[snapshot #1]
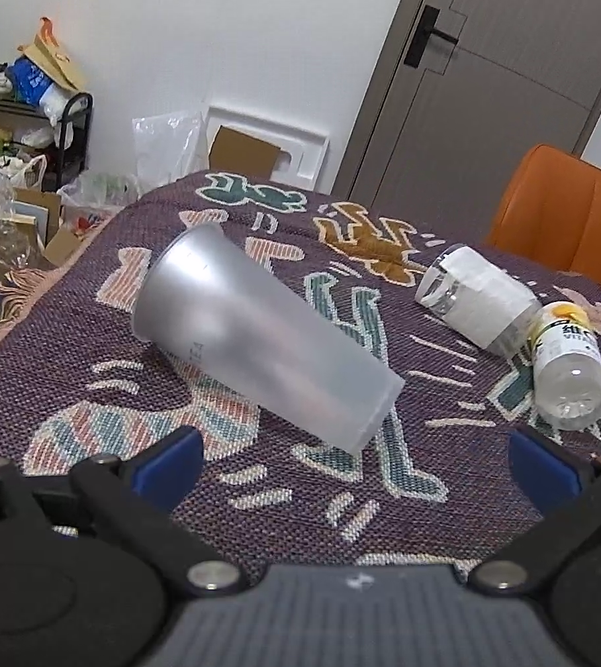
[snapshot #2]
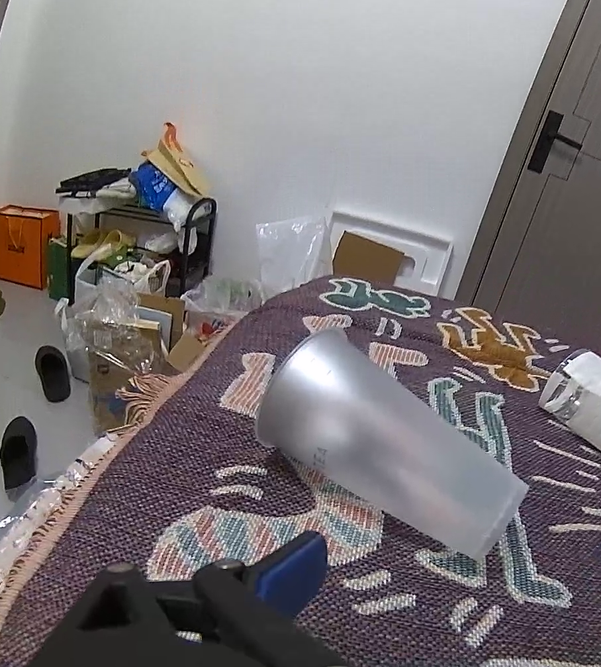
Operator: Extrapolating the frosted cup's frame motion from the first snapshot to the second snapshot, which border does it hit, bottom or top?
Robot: Bottom.
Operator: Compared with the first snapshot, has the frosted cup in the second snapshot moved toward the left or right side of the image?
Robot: Right.
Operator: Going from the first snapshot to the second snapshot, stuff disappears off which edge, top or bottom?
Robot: Bottom.
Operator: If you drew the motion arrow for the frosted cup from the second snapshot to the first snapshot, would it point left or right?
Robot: Left.
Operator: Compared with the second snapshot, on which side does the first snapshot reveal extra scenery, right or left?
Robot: Right.
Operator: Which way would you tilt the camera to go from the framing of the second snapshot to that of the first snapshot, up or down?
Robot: Down.
